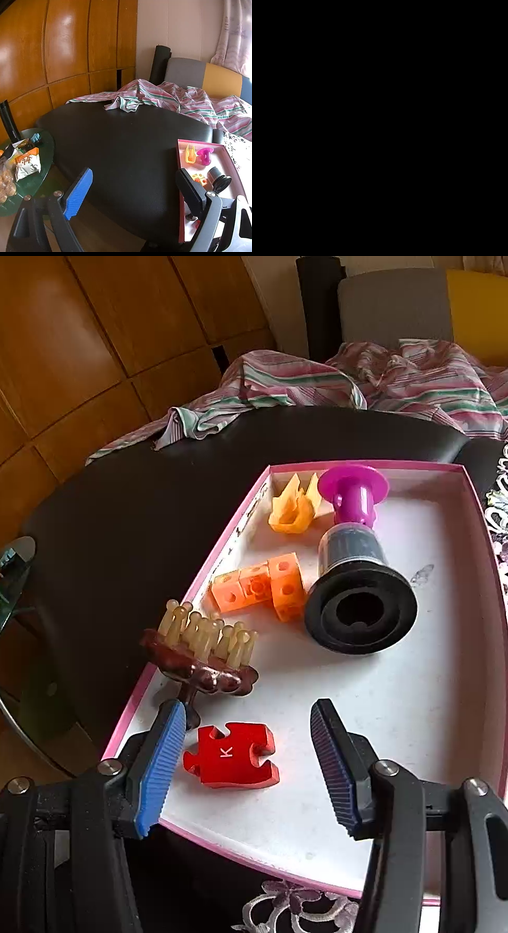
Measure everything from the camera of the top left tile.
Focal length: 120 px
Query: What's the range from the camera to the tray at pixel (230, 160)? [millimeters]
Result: Around 256mm
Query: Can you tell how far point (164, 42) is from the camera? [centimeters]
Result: Around 110cm
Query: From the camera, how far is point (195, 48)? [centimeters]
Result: Around 93cm
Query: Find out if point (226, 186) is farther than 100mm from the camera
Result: Yes
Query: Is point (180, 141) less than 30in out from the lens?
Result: Yes
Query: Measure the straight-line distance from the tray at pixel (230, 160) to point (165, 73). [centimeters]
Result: Around 102cm
